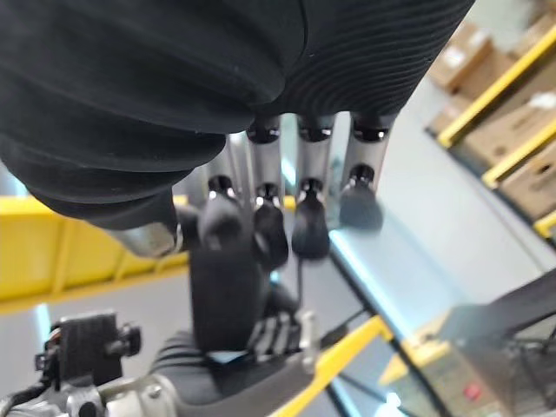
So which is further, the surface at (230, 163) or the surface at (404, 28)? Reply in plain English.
The surface at (230, 163) is deeper.

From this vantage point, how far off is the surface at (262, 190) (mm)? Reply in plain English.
Approximately 123 millimetres.

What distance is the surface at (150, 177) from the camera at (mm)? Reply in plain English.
Its depth is about 78 millimetres.

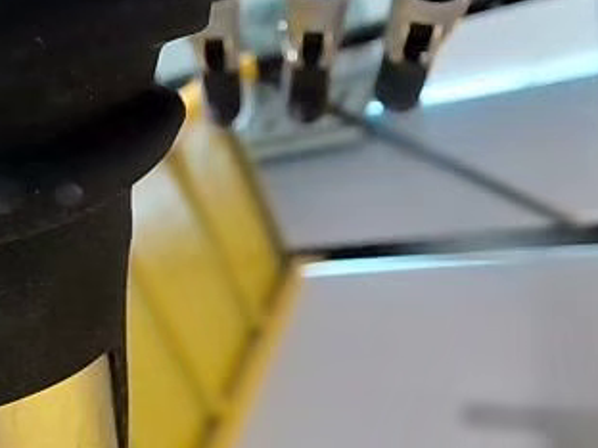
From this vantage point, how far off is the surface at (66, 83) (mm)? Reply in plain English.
Approximately 61 millimetres.

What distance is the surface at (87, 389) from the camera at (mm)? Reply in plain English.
Its depth is about 84 millimetres.

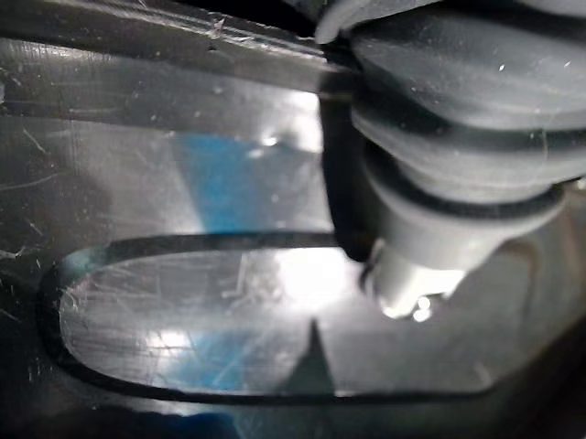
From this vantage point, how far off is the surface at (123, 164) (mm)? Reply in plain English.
Approximately 96 millimetres.

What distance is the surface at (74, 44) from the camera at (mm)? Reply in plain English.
Its depth is about 70 millimetres.

